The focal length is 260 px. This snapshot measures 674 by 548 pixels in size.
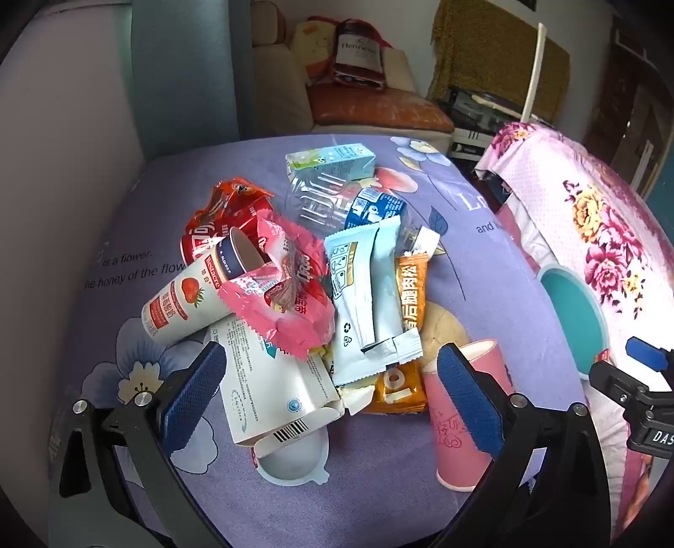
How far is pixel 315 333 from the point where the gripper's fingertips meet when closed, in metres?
0.02

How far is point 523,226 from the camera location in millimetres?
591

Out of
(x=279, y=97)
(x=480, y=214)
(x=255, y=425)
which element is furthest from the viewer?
(x=279, y=97)

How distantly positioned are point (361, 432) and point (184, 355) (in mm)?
160

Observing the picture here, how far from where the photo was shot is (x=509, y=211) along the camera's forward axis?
65.3cm

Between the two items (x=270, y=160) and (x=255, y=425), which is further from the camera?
(x=270, y=160)

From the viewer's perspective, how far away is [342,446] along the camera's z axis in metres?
0.16

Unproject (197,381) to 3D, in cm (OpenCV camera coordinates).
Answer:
(-4.8, 3.9, 8.0)

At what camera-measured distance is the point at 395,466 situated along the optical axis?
0.489 ft

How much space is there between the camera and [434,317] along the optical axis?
192mm

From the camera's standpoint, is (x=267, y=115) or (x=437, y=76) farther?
(x=437, y=76)

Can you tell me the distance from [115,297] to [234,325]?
175 millimetres

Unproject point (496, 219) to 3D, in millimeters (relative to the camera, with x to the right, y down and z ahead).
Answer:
(249, -82, 323)

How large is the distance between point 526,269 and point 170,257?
44.7 centimetres

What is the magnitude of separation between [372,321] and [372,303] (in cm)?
1.8

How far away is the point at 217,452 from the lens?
14.7 cm

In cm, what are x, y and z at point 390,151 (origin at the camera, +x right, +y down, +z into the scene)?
(11.4, -22.8, 43.4)

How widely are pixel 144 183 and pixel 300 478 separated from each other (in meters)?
0.49

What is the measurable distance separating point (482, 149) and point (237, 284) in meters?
1.67

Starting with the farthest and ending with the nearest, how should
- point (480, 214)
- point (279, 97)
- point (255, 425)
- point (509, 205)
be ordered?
point (279, 97)
point (509, 205)
point (480, 214)
point (255, 425)

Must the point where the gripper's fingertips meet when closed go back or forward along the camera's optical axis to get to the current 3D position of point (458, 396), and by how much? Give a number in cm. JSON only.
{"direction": "back", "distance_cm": 4.8}

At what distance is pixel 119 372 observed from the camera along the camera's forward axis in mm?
173

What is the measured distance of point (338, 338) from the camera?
173 mm

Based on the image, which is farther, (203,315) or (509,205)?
(509,205)

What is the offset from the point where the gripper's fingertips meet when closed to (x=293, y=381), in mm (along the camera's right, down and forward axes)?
(-22, 32, 20)

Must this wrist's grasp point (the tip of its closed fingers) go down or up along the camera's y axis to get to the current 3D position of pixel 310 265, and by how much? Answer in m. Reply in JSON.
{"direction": "up", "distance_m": 0.041}

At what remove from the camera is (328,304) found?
0.18m
